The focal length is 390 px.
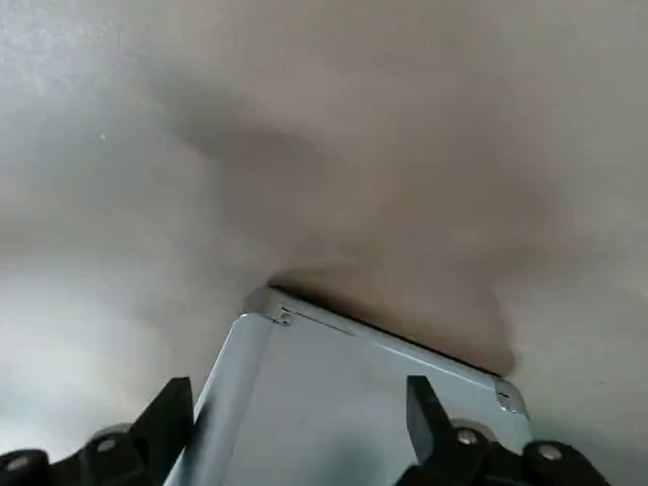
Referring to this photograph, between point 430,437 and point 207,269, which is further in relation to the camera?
point 207,269

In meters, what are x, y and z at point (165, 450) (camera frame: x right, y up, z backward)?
(-0.048, -0.061, -0.116)

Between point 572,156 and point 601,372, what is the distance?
0.136 meters

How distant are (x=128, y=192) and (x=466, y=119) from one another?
0.142m

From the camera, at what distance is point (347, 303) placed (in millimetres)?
198

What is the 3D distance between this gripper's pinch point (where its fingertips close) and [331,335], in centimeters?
3.4

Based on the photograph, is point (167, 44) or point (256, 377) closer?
point (167, 44)

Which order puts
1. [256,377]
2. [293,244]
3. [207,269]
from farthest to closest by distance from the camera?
[207,269] → [293,244] → [256,377]

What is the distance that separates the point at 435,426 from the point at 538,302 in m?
0.102

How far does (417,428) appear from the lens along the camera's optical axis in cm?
12.2

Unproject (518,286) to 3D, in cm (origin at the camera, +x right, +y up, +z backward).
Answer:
(8.6, -1.8, -17.4)

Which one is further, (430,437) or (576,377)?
(576,377)

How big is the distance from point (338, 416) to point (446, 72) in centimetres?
13.3

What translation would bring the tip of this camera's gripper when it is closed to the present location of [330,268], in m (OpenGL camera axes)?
(0.011, 0.043, -0.029)

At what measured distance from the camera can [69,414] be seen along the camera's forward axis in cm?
35.1

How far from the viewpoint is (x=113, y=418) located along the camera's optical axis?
34.3 centimetres

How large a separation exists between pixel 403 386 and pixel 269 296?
76mm

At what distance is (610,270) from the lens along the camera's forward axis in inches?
6.38

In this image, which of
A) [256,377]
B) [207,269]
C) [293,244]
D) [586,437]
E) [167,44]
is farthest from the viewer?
[586,437]

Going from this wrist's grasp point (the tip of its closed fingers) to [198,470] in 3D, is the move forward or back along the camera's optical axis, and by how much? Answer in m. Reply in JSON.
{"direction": "back", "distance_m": 0.027}

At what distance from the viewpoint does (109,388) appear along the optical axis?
0.303 meters

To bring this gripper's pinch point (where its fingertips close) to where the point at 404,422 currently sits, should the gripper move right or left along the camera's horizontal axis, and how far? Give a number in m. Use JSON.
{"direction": "right", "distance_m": 0.043}

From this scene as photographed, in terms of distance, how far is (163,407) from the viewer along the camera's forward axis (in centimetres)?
11.7

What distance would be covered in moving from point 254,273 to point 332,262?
4.1 cm

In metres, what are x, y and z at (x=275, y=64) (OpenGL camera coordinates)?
(-0.016, 0.059, -0.128)

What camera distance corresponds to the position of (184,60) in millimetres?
131

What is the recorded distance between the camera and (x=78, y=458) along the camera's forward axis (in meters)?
0.094
